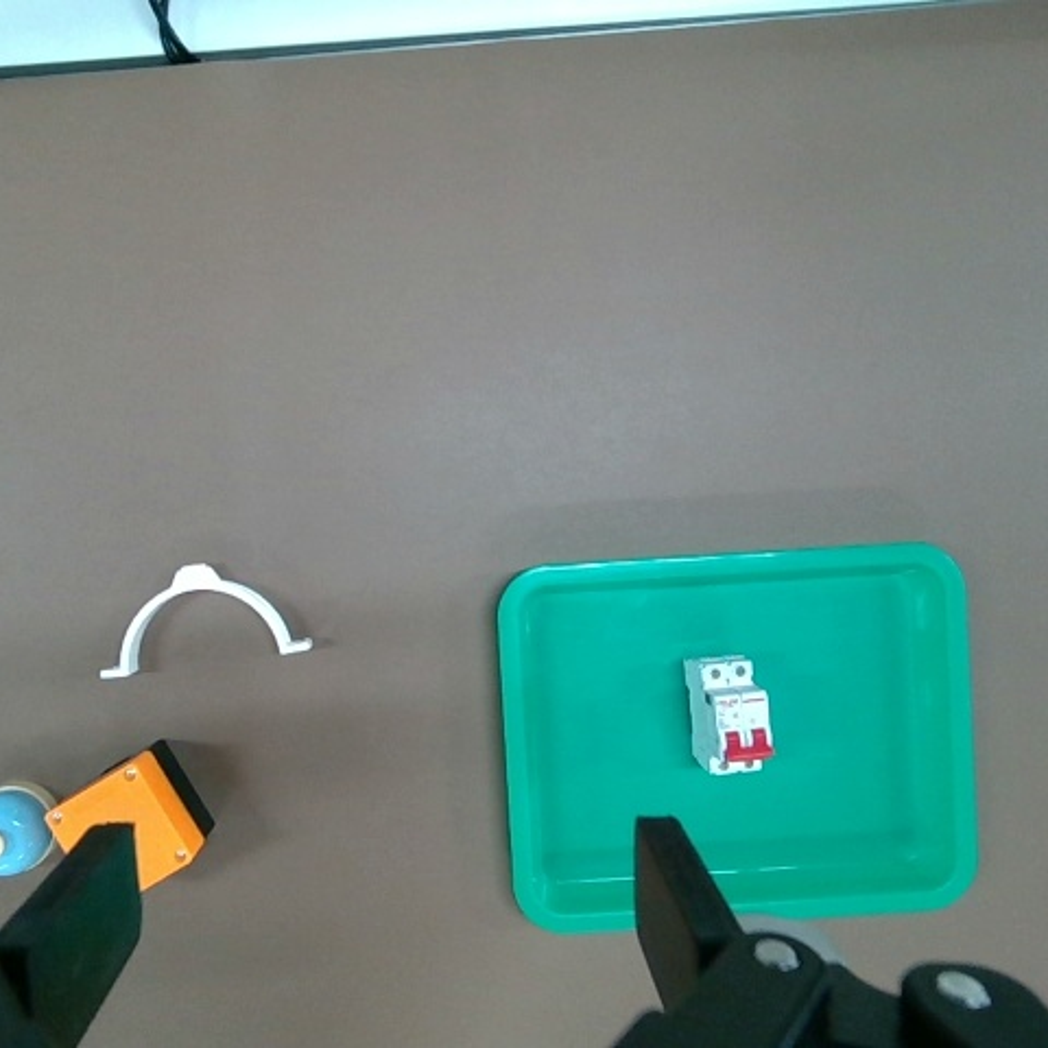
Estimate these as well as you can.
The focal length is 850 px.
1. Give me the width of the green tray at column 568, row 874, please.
33.4 centimetres.
